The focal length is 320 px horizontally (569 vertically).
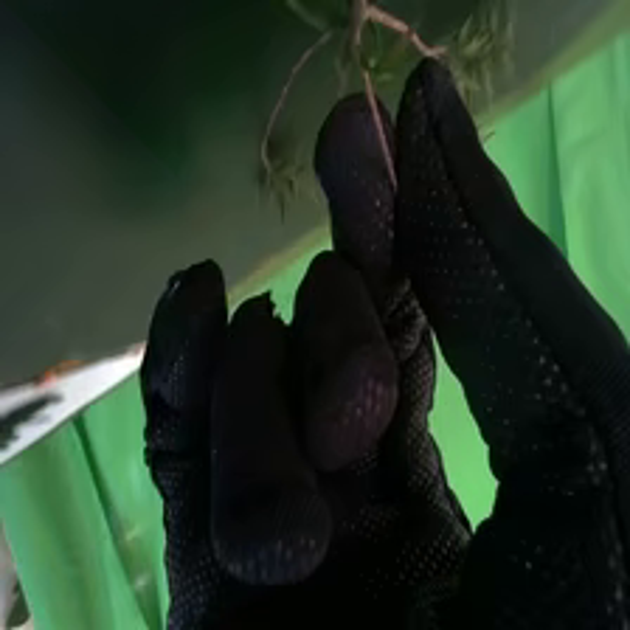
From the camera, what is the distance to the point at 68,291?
133mm

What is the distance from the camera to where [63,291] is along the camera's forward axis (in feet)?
0.429

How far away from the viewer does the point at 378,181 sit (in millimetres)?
77

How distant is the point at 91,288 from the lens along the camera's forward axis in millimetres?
141

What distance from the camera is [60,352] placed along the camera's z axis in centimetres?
18.1

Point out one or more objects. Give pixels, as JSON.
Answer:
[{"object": "green sprig", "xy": [358, 29]}]

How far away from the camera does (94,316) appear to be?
16.7 centimetres

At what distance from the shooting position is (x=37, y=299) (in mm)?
124

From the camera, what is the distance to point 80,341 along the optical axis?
18.5cm
